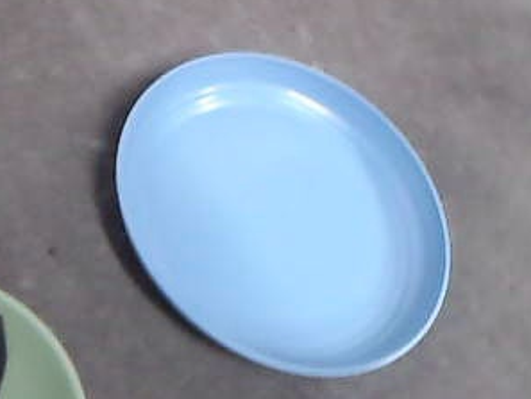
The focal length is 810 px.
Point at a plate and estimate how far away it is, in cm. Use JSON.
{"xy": [285, 217], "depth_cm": 45.9}
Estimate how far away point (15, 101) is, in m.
0.425
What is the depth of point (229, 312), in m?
0.404
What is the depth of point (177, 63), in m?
0.495
